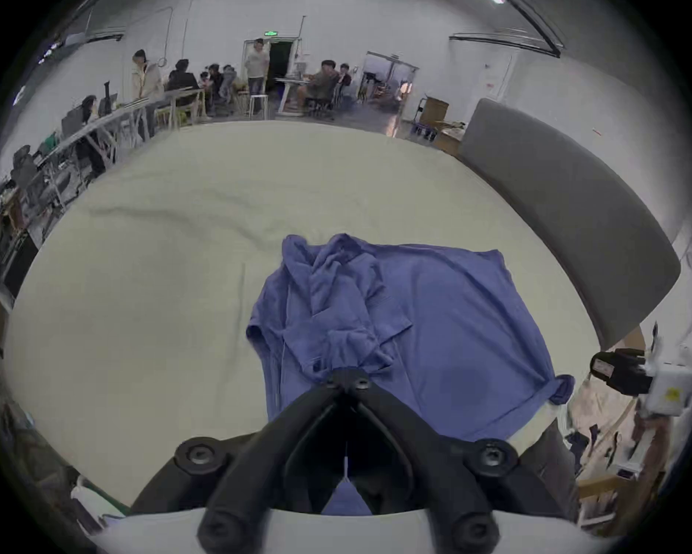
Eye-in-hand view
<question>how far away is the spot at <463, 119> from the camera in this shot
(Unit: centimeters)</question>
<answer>535.9 centimeters</answer>
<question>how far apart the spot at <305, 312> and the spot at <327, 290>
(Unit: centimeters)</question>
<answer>4.3 centimeters</answer>
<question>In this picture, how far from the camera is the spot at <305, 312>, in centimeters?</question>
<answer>26.8 centimeters</answer>
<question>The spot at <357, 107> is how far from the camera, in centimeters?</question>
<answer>442.6 centimeters</answer>
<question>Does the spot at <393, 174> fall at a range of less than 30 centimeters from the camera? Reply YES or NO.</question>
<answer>NO</answer>
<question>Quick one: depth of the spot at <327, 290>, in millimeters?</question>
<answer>284 millimeters</answer>
